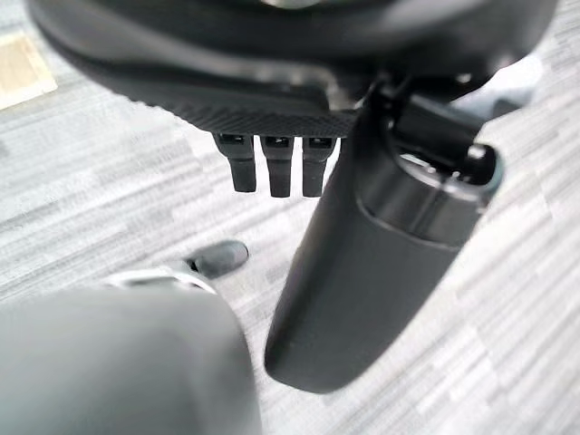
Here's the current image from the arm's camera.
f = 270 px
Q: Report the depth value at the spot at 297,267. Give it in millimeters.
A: I'd say 75 millimeters.
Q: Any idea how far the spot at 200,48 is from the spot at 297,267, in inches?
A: 2.1 inches
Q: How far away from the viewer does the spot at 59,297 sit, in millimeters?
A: 121 millimeters, roughly.
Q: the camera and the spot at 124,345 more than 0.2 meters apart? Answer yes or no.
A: No
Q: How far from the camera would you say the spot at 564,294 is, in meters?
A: Close to 0.832 meters.
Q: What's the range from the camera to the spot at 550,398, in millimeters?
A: The depth is 807 millimeters.
